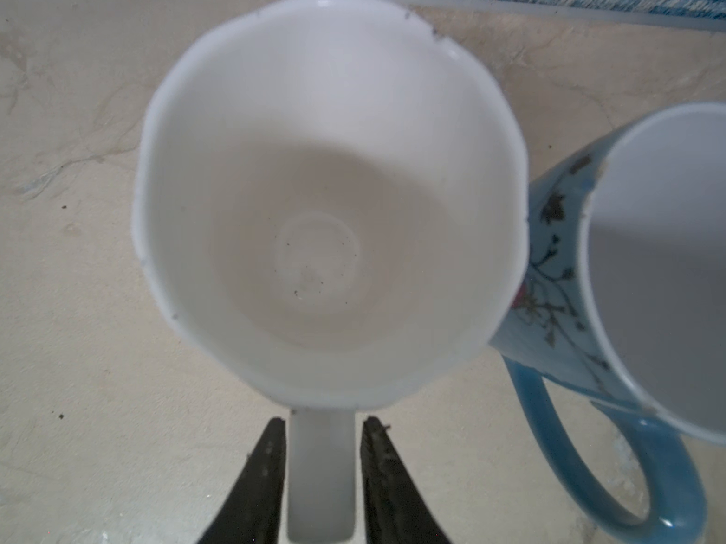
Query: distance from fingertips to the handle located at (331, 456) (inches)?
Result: 1.0
